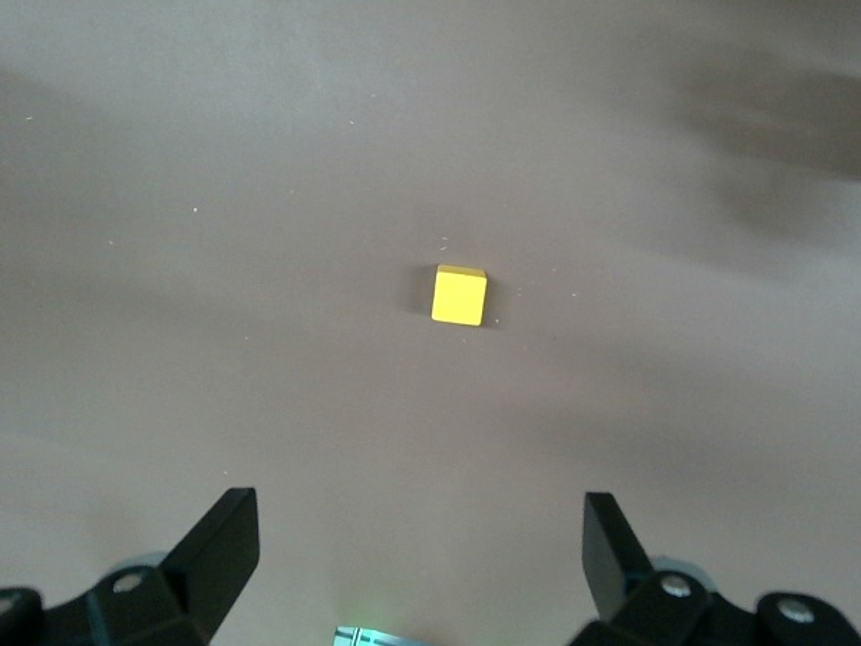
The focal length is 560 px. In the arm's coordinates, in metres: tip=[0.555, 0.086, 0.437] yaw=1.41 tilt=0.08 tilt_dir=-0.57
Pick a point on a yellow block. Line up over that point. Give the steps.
Yellow block: at (461, 286)
Spot straight below the gripper: (460, 289)
Offset right in the picture ≈ 0.001 m
Offset up in the picture ≈ 0.003 m
Picture right, in the arm's axes = (cos(yaw), sin(yaw)) = (cos(1.41), sin(1.41)) = (0.160, 0.987)
Picture up, in the arm's axes = (-sin(yaw), cos(yaw)) = (-0.987, 0.160)
Move = offset right × picture right + offset up × picture up = 0.001 × (0.160, 0.987) + 0.003 × (-0.987, 0.160) = (-0.003, 0.001) m
New position = tip + move = (0.555, 0.086) + (-0.003, 0.001) = (0.552, 0.087) m
Length of the move = √((-0.003)² + 0.001²) = 0.003 m
Already lined up (within 0.02 m)? 0.003 < 0.02, so yes
